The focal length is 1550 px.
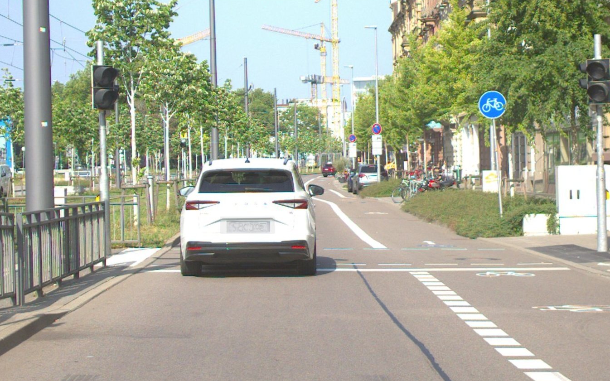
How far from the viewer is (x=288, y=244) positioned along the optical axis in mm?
19534

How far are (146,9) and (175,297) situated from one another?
19.0 meters

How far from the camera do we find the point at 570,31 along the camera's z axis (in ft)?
113

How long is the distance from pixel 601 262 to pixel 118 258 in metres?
7.15

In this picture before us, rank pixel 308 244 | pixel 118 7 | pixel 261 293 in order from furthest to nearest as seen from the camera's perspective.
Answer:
1. pixel 118 7
2. pixel 308 244
3. pixel 261 293

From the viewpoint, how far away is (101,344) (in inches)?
500

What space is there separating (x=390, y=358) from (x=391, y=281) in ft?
24.6

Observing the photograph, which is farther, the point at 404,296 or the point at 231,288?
the point at 231,288

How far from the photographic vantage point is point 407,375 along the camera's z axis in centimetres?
1091

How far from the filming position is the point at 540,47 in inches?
1373

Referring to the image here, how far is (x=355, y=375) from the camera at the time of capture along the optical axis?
35.6ft

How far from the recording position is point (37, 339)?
42.6ft

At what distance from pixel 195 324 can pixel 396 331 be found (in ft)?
6.29

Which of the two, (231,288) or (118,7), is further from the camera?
(118,7)

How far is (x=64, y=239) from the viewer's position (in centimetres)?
1812

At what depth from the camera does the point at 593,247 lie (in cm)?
2660

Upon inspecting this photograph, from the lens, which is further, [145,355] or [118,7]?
[118,7]

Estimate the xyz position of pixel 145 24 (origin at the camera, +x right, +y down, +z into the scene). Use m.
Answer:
(-3.59, -3.71, 34.90)

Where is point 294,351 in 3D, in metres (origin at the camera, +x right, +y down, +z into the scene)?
(-0.09, 1.26, 12.28)

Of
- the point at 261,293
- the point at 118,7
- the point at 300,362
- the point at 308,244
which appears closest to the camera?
the point at 300,362

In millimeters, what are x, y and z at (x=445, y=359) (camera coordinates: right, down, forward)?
(1082, 1290, 11958)

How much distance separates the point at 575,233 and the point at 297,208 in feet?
42.7

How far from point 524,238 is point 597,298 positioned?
1371 centimetres
